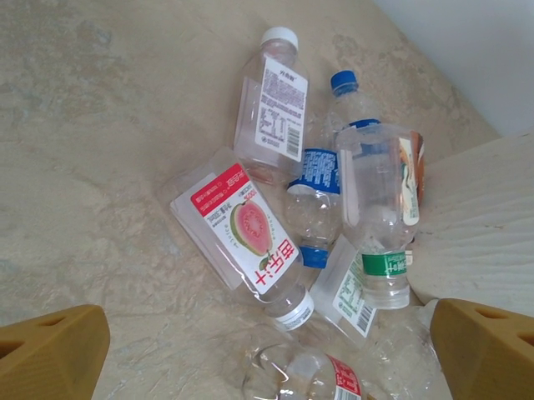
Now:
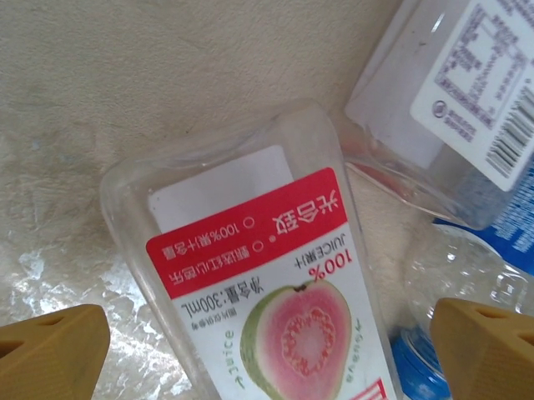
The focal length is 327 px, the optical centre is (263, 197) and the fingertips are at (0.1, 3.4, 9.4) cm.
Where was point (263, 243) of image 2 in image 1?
[226, 190]
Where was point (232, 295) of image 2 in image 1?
[222, 210]
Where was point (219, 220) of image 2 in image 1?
[210, 184]
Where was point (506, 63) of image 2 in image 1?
[279, 121]
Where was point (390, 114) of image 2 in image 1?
[249, 145]
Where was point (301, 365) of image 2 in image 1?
[254, 233]
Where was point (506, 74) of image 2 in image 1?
[280, 124]
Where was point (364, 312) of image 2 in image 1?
[268, 210]
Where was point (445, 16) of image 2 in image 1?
[254, 112]
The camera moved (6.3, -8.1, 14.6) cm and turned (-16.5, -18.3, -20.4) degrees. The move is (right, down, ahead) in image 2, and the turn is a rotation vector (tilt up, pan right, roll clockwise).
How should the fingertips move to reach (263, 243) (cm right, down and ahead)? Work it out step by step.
In image 1: (226, 190)
Lens distortion: small
With the camera's turn undone = (226, 190) rotated by (16.5, 18.3, 20.4) degrees = (354, 99)
Disparity in y = 99 - 243 = -144 px
Pixels from centre = 99 - 197 = -98 px
Depth = (focal length * move down - pixels from centre * move ahead) / disparity = (327 * (-8.1) - (-98) * 14.6) / (-144) = (-2648.7 - (-1430.8)) / (-144) = -1217.9 / (-144) = 8.5 cm
Right of the camera = (x - centre x) * depth / focal length = (263 - 263) * 8.5 / 327 = 0.0 cm
Down from the camera = (y - centre y) * depth / focal length = (243 - 197) * 8.5 / 327 = 1.2 cm
From the fingertips = (right, down, depth) - fingertips = (0.0, 1.2, 8.5) - (0.1, 3.4, 9.4) = (-0.1, -2.2, -0.9) cm
Between the fingers? no
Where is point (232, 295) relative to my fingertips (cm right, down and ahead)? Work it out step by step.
In image 1: (222, 210)
Lens distortion: small
With the camera's turn undone = (222, 210) rotated by (16.5, 18.3, 20.4) degrees = (342, 118)
Disparity in y = 118 - 295 = -177 px
Pixels from centre = 118 - 197 = -79 px
Depth = (focal length * move down - pixels from centre * move ahead) / disparity = (327 * (-8.1) - (-79) * 14.6) / (-177) = (-2648.7 - (-1153.4)) / (-177) = -1495.3 / (-177) = 8.4 cm
Right of the camera = (x - centre x) * depth / focal length = (232 - 263) * 8.4 / 327 = -0.8 cm
Down from the camera = (y - centre y) * depth / focal length = (295 - 197) * 8.4 / 327 = 2.5 cm
From the fingertips = (right, down, depth) - fingertips = (-0.8, 2.5, 8.4) - (0.1, 3.4, 9.4) = (-0.9, -0.9, -1.0) cm
Between the fingers? maybe
